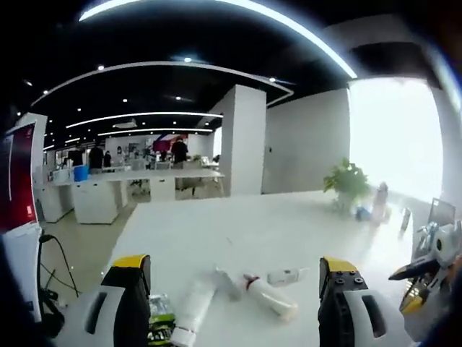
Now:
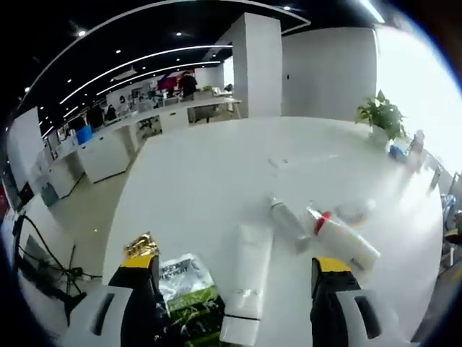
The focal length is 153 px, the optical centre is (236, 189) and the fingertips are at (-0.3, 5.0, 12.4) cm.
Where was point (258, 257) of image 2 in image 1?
[202, 300]
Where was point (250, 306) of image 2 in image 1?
[192, 324]
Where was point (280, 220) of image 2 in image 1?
[221, 281]
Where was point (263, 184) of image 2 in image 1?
[218, 255]
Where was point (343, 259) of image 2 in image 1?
[263, 308]
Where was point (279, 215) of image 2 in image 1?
[220, 278]
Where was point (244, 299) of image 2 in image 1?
[188, 320]
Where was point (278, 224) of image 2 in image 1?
[219, 283]
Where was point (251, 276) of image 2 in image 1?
[195, 309]
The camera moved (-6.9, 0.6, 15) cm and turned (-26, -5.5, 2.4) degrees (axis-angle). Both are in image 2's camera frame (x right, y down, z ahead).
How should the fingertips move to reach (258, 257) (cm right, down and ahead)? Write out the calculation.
Same point in image 1: (202, 300)
Lens distortion: too large to triangulate
Depth by eye ≈ 21.4 cm
Right of the camera ≈ 3.3 cm
Down from the camera ≈ 10.4 cm
Offset = (right, down, depth) - fingertips = (3.3, 10.4, 21.4) - (-0.3, 5.0, 12.4) = (3.6, 5.4, 9.0) cm
Between the fingers? no
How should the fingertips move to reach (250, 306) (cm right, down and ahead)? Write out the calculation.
Same point in image 1: (192, 324)
Lens distortion: too large to triangulate
Depth by eye ≈ 14.3 cm
Right of the camera ≈ 1.7 cm
Down from the camera ≈ 13.9 cm
Offset = (right, down, depth) - fingertips = (1.7, 13.9, 14.3) - (-0.3, 5.0, 12.4) = (2.0, 8.9, 1.9) cm
Between the fingers? no
